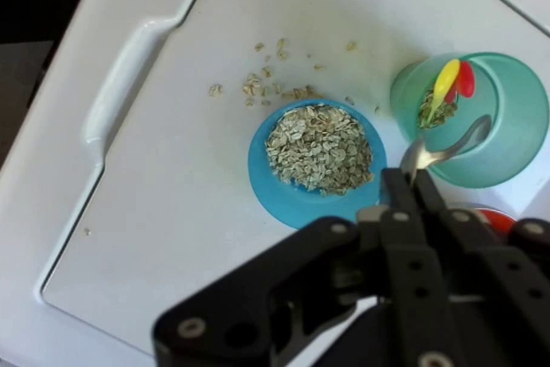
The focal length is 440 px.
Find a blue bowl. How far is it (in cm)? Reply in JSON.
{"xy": [296, 206], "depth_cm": 41.8}
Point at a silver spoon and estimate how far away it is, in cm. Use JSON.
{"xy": [414, 164], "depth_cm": 17.5}
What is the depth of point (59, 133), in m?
0.423
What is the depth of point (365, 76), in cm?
41.1
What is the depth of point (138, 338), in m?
0.487
